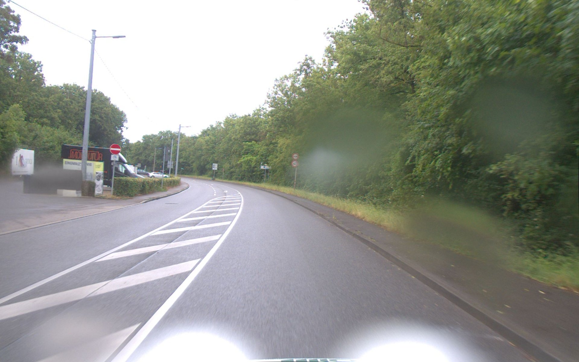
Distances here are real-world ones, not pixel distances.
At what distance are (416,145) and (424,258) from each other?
7.01 m

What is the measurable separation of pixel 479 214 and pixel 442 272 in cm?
601

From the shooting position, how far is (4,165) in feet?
131

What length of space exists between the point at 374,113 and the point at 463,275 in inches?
839

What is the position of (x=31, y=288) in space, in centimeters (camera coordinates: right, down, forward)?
(-359, 144, 665)

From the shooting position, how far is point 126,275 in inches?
302

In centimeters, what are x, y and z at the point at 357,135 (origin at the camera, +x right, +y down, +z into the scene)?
(411, -262, 3184)

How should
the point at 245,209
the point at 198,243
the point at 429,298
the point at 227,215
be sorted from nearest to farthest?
the point at 429,298 < the point at 198,243 < the point at 227,215 < the point at 245,209

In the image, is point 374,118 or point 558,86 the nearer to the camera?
point 558,86

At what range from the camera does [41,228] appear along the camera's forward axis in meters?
13.8

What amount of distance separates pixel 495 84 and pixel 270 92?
65.3 metres

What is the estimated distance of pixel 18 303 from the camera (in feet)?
19.1

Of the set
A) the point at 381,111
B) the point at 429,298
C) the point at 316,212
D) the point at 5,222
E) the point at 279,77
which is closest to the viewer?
the point at 429,298

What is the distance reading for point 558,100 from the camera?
9275 millimetres

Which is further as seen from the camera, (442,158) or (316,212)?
(316,212)

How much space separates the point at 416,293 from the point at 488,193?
6.67m

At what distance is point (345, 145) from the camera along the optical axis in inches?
1180

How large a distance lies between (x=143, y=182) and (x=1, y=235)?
874 inches

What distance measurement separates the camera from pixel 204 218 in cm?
1868

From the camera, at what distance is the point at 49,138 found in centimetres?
6403

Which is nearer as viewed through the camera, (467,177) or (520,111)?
(520,111)

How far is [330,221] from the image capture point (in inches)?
715

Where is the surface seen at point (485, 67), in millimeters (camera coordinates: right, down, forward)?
(4102, -2258, 10439)
